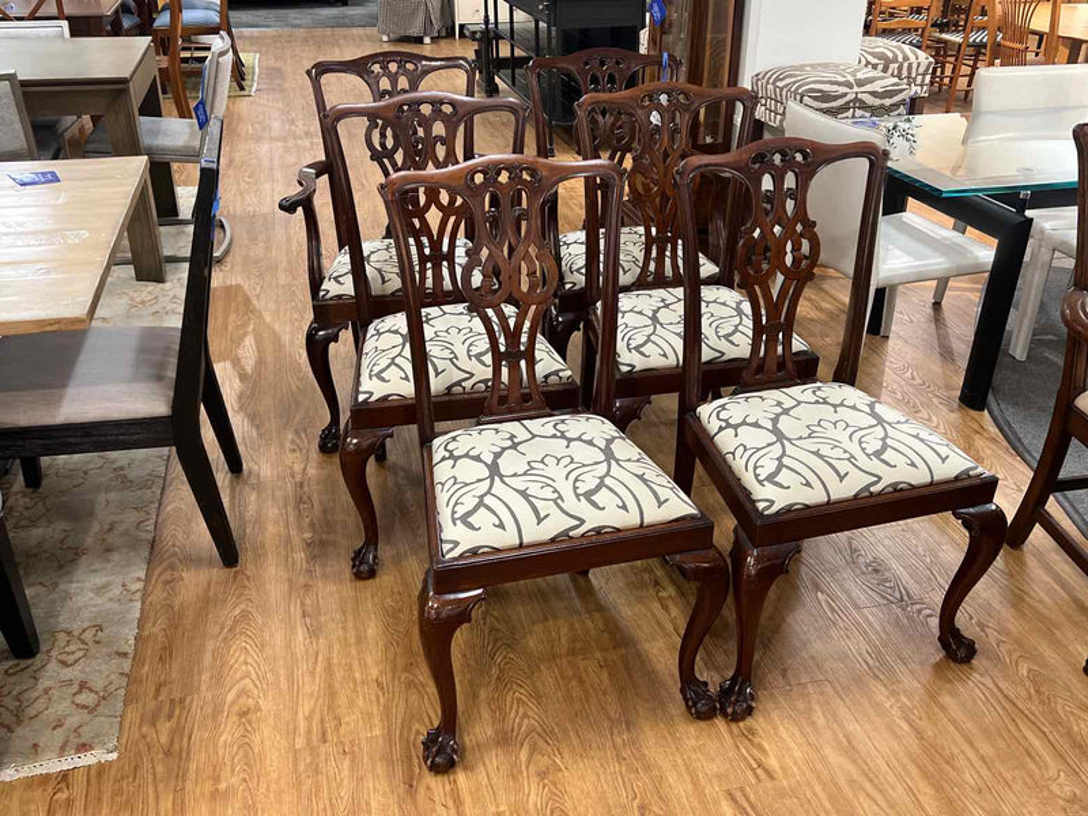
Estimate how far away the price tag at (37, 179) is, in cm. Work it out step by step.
Edge pixels: (11, 180), (59, 176)
True size ≈ 12.3 cm
Apparent size = √((59 − 11)² + (180 − 176)²) = 48 px
Focal length ≈ 950 px
Depth = focal length × true size ÷ apparent size = 950 × 12.3 ÷ 48 = 243.4 cm
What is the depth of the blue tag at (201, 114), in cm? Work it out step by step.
Edge pixels: (198, 99), (203, 129)
True size ≈ 10.3 cm
Apparent size = √((203 − 198)² + (129 − 99)²) = 30 px
Depth = focal length × true size ÷ apparent size = 950 × 10.3 ÷ 30 = 326.2 cm
